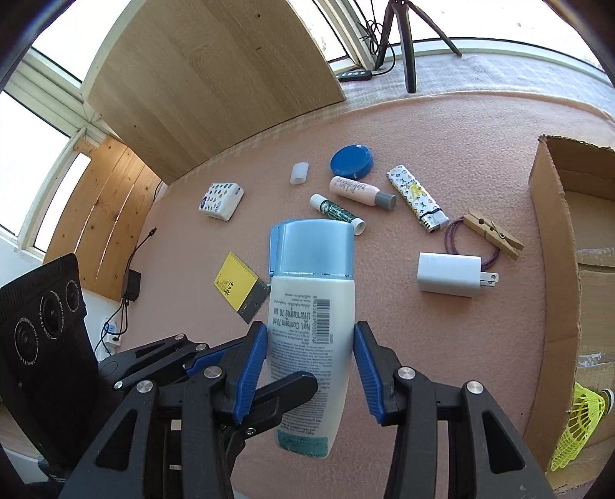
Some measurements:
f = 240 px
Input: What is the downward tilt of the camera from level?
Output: around 51 deg
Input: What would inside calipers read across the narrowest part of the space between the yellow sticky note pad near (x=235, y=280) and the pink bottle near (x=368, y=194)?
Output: around 12.7 cm
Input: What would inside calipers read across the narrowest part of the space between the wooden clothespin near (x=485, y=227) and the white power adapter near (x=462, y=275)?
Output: around 2.5 cm
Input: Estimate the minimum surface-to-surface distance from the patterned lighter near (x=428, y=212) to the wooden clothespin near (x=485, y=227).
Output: around 1.4 cm
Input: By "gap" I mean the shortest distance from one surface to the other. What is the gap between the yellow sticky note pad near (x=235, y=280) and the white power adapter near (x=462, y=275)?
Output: around 17.7 cm
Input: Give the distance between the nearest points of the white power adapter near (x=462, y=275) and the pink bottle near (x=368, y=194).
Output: around 6.7 cm
